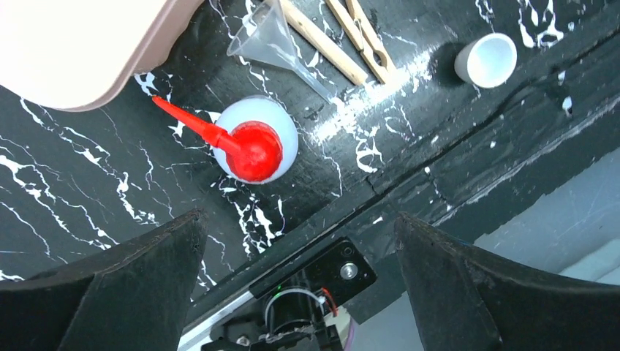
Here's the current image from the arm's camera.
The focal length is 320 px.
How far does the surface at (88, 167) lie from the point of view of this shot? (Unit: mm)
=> 299 mm
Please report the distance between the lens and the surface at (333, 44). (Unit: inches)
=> 11.2 in
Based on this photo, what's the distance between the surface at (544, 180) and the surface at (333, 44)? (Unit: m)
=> 0.290 m
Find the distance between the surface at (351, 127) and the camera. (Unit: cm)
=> 31.9 cm
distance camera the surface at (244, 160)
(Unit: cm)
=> 16.8 cm
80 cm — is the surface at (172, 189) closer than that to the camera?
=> yes
